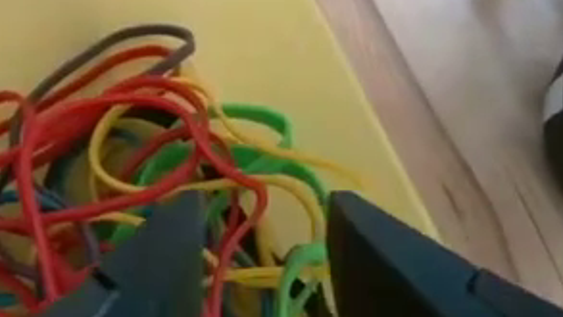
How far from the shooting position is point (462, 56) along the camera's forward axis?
0.745 ft

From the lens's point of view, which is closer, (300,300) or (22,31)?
(300,300)

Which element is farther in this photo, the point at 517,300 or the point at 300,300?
the point at 300,300

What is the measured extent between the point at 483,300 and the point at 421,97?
15.1 cm

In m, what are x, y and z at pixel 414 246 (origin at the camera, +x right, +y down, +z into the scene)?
(0.017, 0.012, 0.087)

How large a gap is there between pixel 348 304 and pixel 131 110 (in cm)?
9.0

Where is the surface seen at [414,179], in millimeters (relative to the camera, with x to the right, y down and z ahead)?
(42, 6, 208)

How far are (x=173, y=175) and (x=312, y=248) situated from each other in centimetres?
3.6

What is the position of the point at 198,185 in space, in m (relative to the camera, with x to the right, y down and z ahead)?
(-0.020, 0.006, 0.146)

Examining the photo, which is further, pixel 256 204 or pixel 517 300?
pixel 256 204

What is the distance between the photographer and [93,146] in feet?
0.50

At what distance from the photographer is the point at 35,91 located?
6.54 inches

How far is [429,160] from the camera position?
0.694ft

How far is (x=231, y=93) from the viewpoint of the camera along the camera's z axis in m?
0.20

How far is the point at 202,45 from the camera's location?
0.654ft

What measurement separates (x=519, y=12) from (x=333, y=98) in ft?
0.29

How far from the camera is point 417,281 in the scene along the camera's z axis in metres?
0.08

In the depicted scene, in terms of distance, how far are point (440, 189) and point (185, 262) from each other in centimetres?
14.6

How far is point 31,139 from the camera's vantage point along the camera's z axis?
0.15 meters

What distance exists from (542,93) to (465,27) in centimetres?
3.6

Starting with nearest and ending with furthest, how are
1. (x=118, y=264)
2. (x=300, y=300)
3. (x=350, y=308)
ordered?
(x=118, y=264) < (x=350, y=308) < (x=300, y=300)

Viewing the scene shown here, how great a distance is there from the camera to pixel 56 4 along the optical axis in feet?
0.62

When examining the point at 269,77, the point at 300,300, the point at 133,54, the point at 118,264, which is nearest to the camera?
the point at 118,264
